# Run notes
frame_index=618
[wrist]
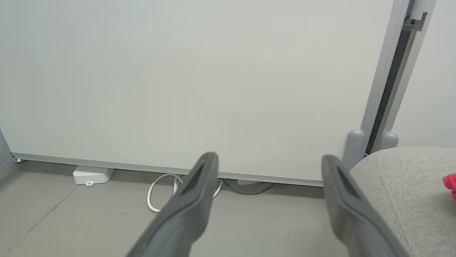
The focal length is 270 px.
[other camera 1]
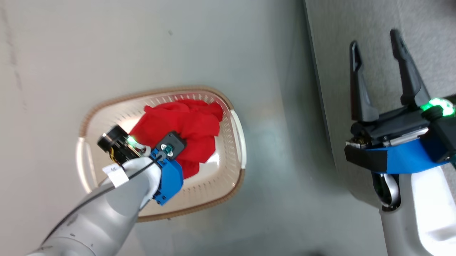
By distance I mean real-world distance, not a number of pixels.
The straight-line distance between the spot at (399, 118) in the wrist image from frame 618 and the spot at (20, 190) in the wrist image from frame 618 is 102.1 cm.
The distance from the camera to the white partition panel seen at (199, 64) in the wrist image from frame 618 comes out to 60.3 cm.
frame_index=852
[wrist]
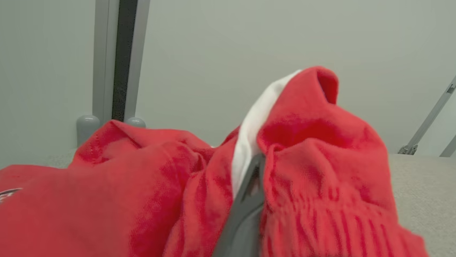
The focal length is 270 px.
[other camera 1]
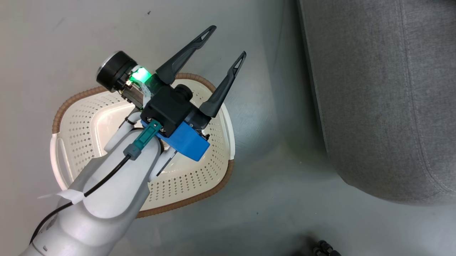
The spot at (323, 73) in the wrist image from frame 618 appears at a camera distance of 55.4 cm.
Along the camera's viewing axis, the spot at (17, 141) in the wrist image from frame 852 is 52.3 cm out.
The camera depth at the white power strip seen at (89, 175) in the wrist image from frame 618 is 81.5 cm.
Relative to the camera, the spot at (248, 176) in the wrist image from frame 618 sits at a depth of 71.4 cm.
